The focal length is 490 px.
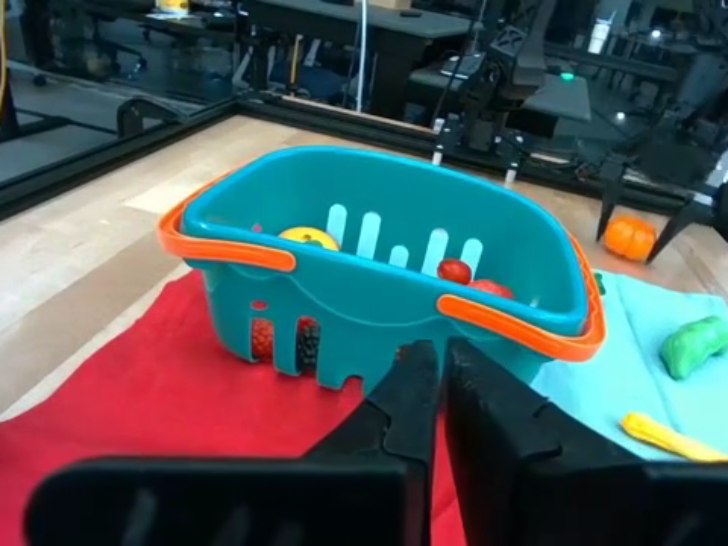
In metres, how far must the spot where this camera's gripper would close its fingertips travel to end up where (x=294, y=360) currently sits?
0.18

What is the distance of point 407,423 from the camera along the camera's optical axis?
0.07m

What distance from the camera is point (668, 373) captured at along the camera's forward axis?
14.10 inches

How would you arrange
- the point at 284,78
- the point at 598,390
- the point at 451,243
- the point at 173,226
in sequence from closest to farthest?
the point at 173,226
the point at 598,390
the point at 451,243
the point at 284,78

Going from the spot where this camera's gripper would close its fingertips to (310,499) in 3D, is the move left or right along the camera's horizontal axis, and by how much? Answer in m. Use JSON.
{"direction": "left", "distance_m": 0.019}

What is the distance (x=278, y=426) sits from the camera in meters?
0.26

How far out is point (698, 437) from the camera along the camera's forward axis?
0.30m

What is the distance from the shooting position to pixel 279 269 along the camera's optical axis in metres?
0.23

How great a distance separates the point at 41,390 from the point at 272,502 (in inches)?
11.29

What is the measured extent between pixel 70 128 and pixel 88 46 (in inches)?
37.33

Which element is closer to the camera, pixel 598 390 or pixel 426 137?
pixel 598 390

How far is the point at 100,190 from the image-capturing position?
47.3cm

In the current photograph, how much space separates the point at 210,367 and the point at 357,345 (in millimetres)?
97

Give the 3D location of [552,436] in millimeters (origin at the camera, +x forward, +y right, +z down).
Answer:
(62, 25, 21)

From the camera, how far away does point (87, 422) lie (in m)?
0.25

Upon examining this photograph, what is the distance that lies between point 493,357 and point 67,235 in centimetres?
34.5

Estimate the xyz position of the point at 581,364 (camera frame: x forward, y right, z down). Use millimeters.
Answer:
(352, 160, 68)

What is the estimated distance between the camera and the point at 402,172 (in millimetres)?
360

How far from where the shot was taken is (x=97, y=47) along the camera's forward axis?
3.61m

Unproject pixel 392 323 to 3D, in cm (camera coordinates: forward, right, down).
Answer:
(23.6, 1.4, 2.4)

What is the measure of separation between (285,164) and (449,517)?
25.0cm

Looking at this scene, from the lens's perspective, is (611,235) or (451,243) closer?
(451,243)

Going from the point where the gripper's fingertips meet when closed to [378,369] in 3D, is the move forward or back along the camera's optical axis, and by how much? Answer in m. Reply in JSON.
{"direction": "forward", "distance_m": 0.154}

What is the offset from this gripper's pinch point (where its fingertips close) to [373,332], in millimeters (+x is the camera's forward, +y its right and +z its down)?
(135, -10, 9)

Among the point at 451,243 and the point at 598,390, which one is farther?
the point at 451,243

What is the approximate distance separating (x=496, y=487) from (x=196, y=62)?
13.124 ft

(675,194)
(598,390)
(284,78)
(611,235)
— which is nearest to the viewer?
(598,390)
